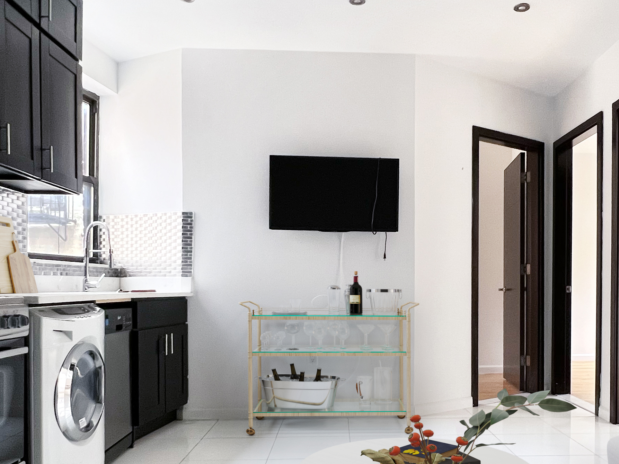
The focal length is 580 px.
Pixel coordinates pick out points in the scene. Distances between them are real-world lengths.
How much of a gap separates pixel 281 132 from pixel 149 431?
2.48m

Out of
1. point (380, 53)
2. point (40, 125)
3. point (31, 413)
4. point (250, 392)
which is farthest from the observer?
point (380, 53)

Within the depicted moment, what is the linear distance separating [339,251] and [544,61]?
2.25 m

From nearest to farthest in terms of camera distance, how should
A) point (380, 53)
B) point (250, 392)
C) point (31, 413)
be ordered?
point (31, 413) < point (250, 392) < point (380, 53)

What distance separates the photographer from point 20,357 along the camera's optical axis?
2542 mm

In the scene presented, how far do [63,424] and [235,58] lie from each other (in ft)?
10.3

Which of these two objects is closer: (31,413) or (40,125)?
(31,413)

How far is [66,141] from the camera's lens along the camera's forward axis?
3.76 metres

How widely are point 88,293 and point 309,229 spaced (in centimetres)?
176

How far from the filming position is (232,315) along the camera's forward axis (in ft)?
15.3

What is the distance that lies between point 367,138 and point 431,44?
850 millimetres

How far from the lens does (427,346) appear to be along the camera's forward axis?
460cm

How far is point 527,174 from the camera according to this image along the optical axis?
5.35m

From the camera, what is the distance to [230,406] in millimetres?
4579

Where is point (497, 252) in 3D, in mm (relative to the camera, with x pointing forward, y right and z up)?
(6917, 2329, -280)

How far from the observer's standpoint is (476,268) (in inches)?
193

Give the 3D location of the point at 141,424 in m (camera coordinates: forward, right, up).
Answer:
(3.78, -1.07, -1.28)

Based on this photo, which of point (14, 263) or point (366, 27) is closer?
point (14, 263)

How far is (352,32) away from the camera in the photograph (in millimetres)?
4415

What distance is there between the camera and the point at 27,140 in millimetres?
3299

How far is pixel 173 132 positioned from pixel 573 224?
184 inches

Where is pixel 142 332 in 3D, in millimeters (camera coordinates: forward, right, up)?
(3832, -1055, -679)

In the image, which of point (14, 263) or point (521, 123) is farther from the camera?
point (521, 123)
